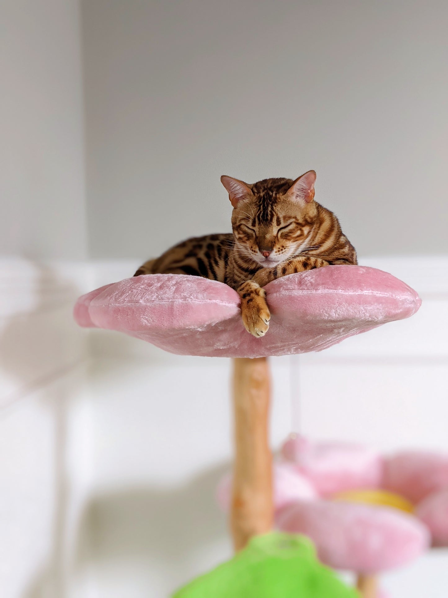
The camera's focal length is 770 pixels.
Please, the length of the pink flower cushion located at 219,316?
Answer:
approximately 39.2 centimetres
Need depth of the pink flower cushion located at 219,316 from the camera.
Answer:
approximately 84.8 centimetres
